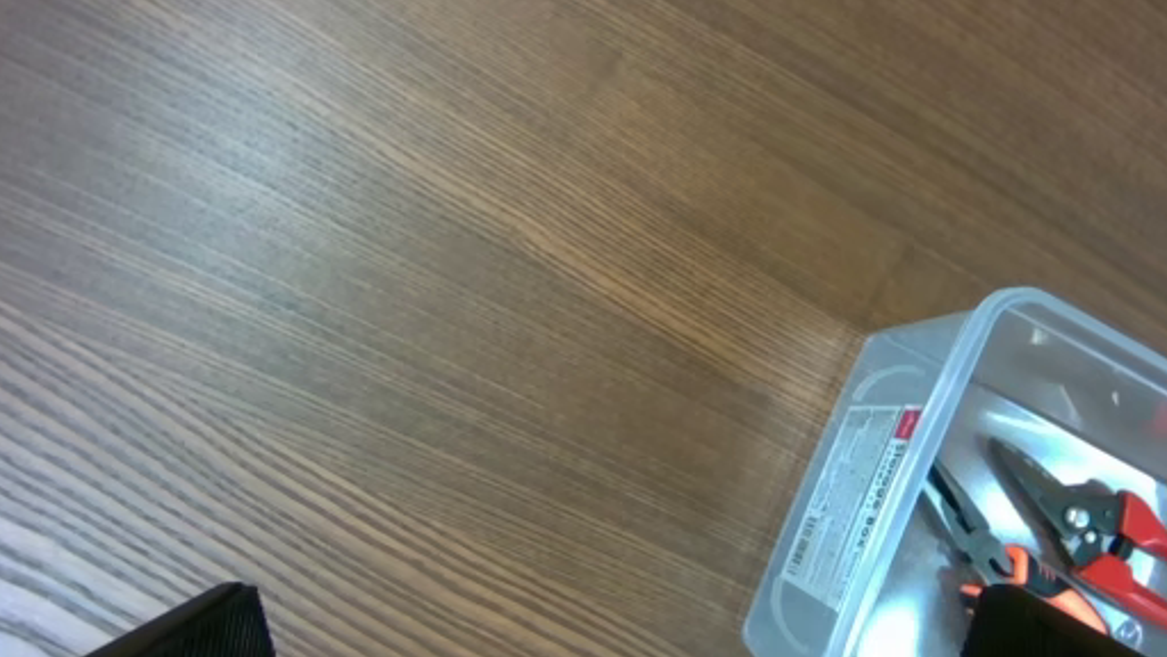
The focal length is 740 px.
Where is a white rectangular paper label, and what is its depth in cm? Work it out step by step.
Location: (867, 450)
Edge pixels: (806, 592), (887, 406)
Span in the image = sqrt((887 - 806)^2 + (592 - 406)^2) = 203 px
Real span: about 8.0 cm
Depth = focal length * real span / span in the image = 740 * 8.0 / 203 = 29.2 cm
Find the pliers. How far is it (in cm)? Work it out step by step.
Location: (1102, 518)
Edge pixels: (1087, 584), (1139, 498)
Span in the image = sqrt((1139 - 1087)^2 + (584 - 498)^2) = 100 px
Real span: about 5.3 cm
Depth = focal length * real span / span in the image = 740 * 5.3 / 100 = 39.2 cm
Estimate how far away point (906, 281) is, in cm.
36.1
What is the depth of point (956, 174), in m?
0.367
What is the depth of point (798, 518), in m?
0.332
